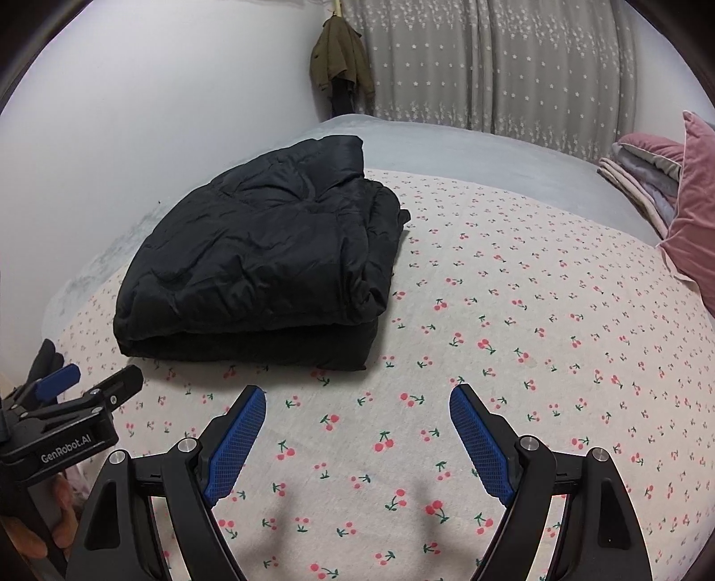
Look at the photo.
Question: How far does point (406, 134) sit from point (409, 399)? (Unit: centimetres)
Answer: Roughly 93.0 centimetres.

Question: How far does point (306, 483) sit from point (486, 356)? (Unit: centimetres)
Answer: Roughly 17.7 centimetres.

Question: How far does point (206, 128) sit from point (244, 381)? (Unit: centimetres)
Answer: Roughly 169.4 centimetres.

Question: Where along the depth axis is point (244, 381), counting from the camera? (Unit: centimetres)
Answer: Roughly 22.0 centimetres.

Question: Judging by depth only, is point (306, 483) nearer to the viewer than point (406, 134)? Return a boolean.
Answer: True

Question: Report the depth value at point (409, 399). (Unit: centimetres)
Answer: Roughly 19.9 centimetres.

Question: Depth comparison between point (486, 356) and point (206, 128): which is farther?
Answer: Point (206, 128).

